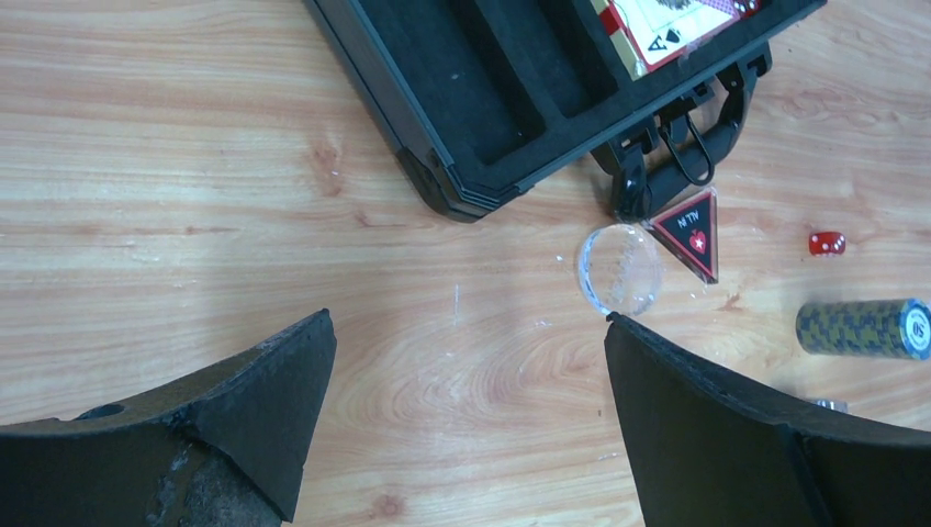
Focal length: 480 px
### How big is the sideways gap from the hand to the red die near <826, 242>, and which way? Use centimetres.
Right: 27.3 cm.

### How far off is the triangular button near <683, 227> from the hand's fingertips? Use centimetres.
22.0 cm.

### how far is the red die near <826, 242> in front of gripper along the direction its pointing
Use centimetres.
16.4 cm.

